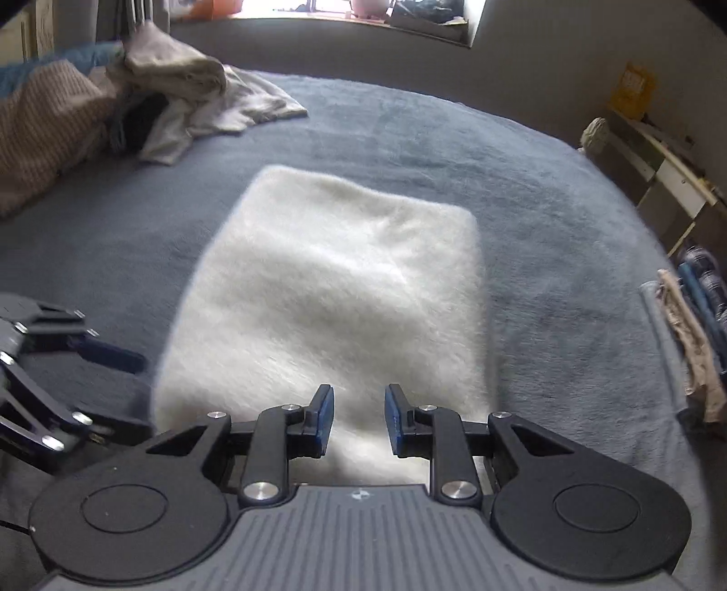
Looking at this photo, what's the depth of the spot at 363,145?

48.4 centimeters

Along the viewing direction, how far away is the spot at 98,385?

20.4 centimeters

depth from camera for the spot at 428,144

53.1 centimeters

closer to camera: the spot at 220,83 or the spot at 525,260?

the spot at 525,260

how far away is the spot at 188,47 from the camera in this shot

46.1 centimeters

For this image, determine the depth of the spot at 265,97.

53.8 centimeters

